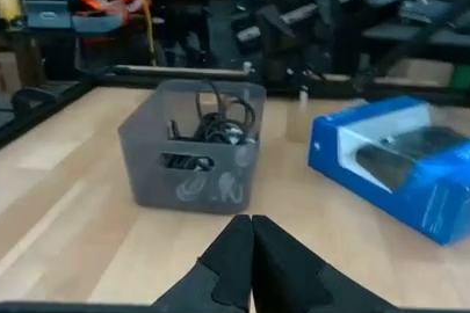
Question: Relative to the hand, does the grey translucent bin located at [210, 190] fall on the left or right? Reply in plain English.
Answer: I'd say left.

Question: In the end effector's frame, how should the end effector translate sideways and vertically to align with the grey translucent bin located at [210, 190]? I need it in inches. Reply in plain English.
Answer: It's 0.6 inches left and 3.6 inches down in the gripper's frame.

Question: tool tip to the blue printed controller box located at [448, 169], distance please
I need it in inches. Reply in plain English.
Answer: 12.0 inches.

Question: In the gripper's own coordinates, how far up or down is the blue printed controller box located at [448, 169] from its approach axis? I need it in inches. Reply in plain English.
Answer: Move the gripper 2.5 inches down.

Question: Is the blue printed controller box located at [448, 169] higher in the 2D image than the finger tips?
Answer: Yes.

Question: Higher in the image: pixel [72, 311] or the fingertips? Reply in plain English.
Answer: The fingertips are higher in the image.

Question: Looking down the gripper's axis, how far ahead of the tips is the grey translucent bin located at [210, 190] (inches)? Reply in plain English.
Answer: About 9.4 inches, forward only.

